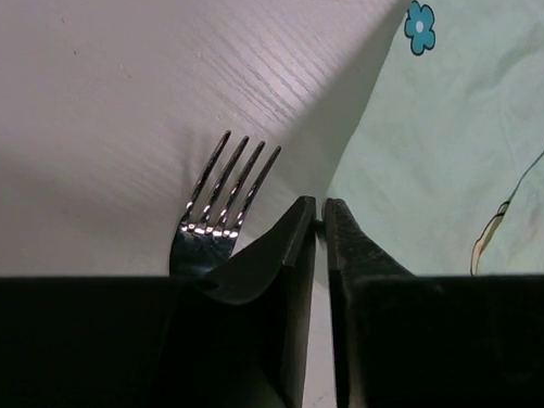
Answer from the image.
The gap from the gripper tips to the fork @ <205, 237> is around 1.9 inches.
